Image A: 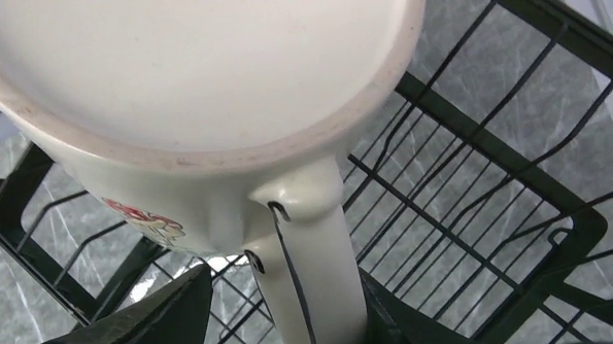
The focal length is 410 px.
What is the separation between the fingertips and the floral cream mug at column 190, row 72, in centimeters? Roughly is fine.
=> 9
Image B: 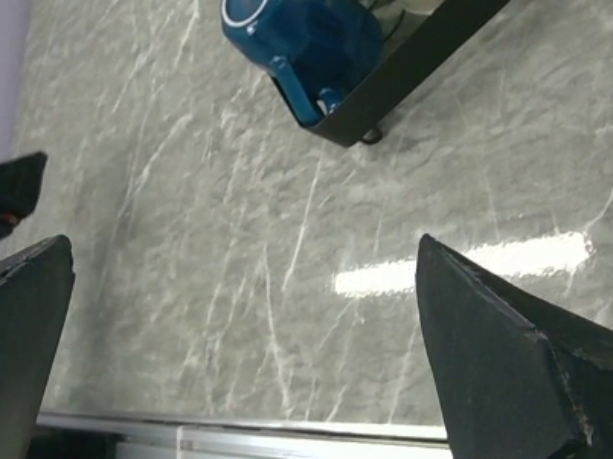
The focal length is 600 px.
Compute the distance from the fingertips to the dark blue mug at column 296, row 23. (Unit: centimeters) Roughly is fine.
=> 29
